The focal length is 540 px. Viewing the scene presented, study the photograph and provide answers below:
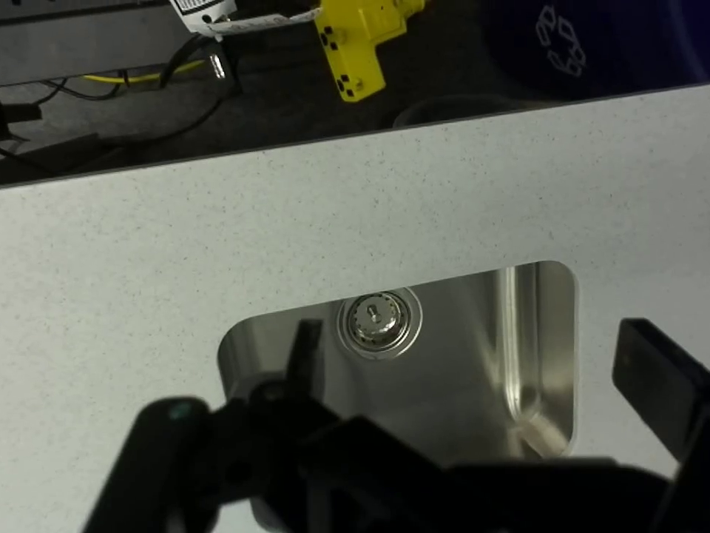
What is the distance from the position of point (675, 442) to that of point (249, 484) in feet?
0.332

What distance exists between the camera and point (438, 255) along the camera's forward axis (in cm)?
53.1

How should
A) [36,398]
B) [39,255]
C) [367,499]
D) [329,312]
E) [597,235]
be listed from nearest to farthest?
[367,499], [39,255], [36,398], [597,235], [329,312]

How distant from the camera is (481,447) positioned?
0.738 m

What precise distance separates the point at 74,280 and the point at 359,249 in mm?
251

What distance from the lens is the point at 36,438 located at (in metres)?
0.515

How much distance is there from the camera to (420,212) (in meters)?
0.513

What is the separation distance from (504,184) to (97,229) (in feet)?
1.210

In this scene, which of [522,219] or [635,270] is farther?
[635,270]

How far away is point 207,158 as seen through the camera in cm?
46.3

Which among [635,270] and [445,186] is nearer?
[445,186]

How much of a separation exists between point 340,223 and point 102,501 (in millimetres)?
424

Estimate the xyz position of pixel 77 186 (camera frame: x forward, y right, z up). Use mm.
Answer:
(448, -227, 65)

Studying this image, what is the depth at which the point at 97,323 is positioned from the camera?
48.9cm

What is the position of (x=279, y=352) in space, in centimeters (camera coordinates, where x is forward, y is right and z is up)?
(69.4, -9.6, -10.9)

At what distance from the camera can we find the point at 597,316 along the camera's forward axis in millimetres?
591

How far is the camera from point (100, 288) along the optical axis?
478 mm

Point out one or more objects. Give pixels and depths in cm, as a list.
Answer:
- sink (549, 334): 66.6 cm
